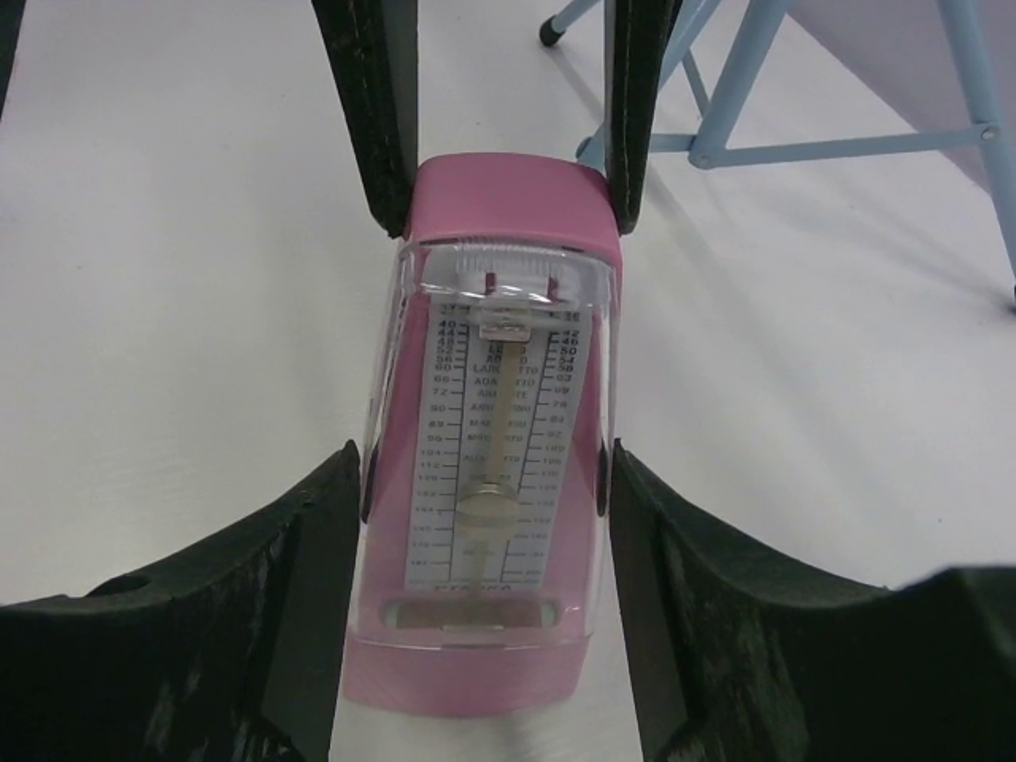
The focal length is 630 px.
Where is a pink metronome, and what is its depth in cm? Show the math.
Location: (492, 405)
Edge pixels: (369, 424), (610, 448)
Size in pixels = √((610 - 369)² + (448 - 424)²) = 242 px
True size ≈ 5.5 cm
Distance from the camera = focal length × true size / size in pixels = 630 × 5.5 / 242 = 14.3 cm
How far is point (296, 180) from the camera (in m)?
0.410
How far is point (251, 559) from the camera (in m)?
0.085
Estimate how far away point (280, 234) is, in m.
0.380
